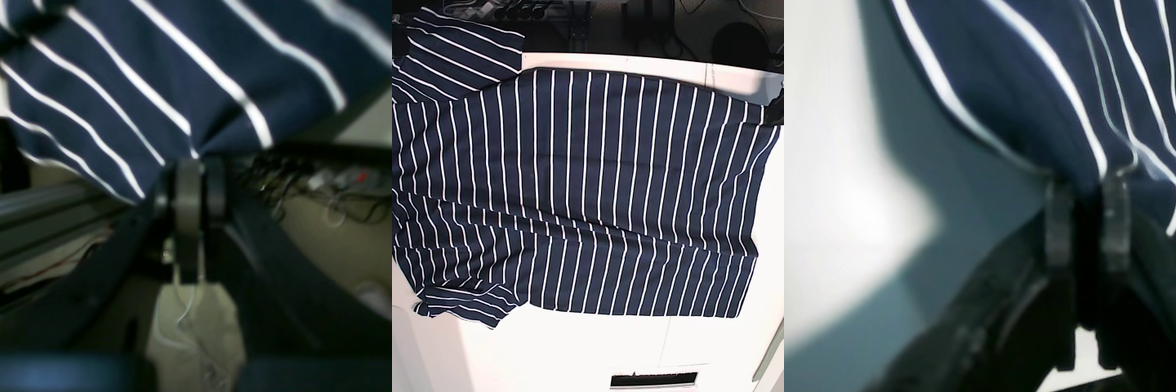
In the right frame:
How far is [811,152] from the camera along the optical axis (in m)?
0.156

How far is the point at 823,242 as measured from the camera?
0.508ft

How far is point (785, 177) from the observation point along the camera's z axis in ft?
0.505

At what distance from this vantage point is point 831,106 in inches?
6.26

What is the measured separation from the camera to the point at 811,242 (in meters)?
0.154

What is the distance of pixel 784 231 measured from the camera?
0.153 metres

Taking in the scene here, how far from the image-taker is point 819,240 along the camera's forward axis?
15.5 centimetres
